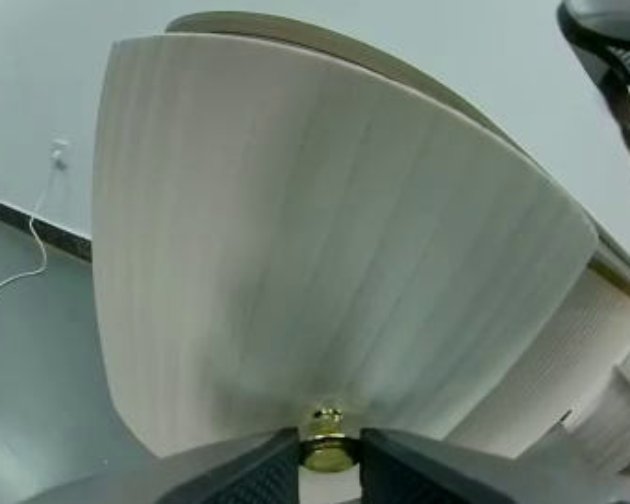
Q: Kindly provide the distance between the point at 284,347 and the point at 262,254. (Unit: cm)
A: 3.7 centimeters
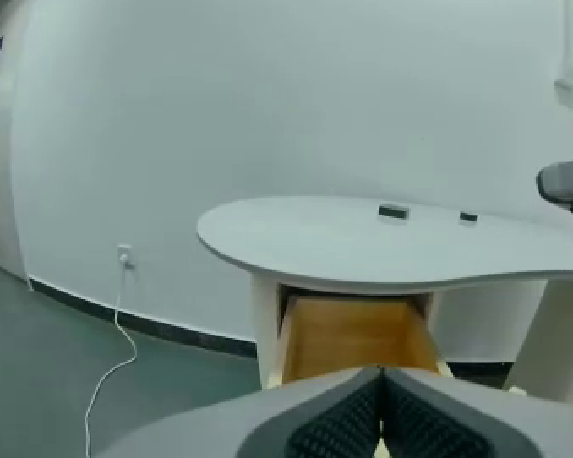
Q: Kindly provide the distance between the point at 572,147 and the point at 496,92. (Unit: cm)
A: 39.6 centimeters
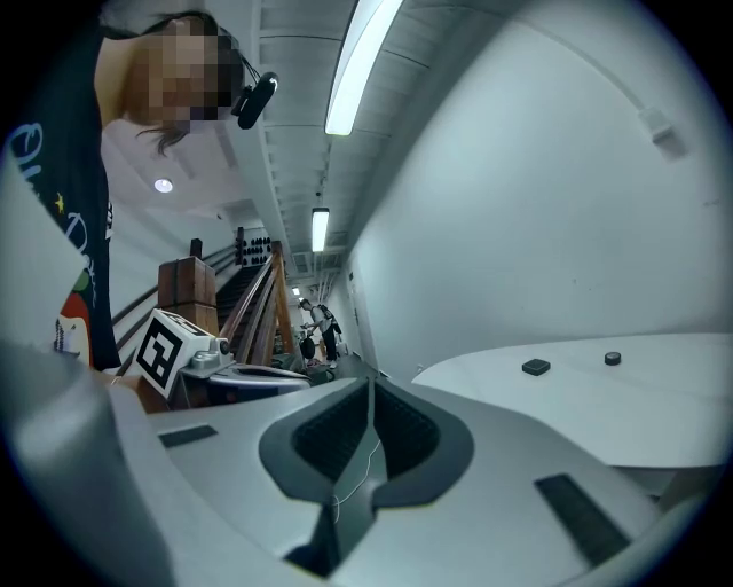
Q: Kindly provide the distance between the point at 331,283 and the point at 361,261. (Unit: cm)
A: 219.9 centimeters
